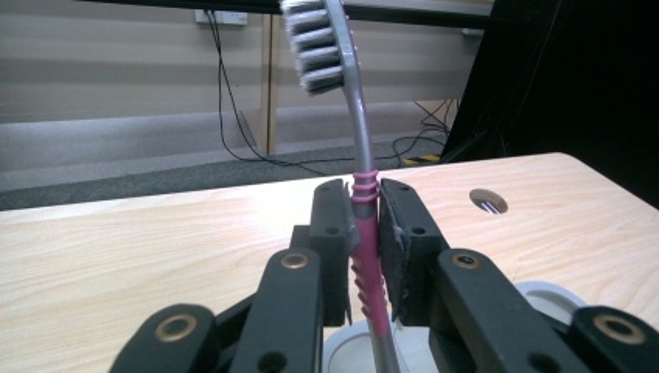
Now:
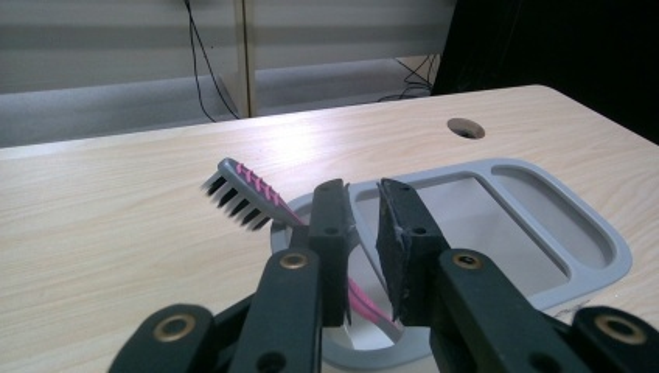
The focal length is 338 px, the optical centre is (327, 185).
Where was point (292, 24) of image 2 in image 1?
hidden
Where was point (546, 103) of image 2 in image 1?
[568, 174]
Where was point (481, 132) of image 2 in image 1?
[503, 205]
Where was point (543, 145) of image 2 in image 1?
[566, 223]
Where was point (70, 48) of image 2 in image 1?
[106, 82]
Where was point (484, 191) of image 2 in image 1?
hidden
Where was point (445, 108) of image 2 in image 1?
[467, 176]
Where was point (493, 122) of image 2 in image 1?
[516, 194]
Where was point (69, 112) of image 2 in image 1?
[96, 138]
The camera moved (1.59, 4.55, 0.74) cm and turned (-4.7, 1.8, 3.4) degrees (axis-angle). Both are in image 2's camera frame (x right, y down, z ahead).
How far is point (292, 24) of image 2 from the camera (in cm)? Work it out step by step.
Same point in image 1: hidden, so can't triangulate
Depth: about 135.2 cm
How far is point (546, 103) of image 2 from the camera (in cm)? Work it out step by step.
Same point in image 1: (568, 174)
Lens distortion: small
Without the rotation = (568, 174) rotated by (4.7, -1.8, -3.4) degrees = (552, 133)
Disparity in y = 133 - 103 = 30 px
Pixels from centre = 133 - 185 = -52 px
Depth = (focal length * move down - pixels from centre * move ahead) / disparity = (338 * 4.55 - (-52) * 0.74) / 30 = (1537.9 - (-38.48)) / 30 = 1576.38 / 30 = 52.5 cm
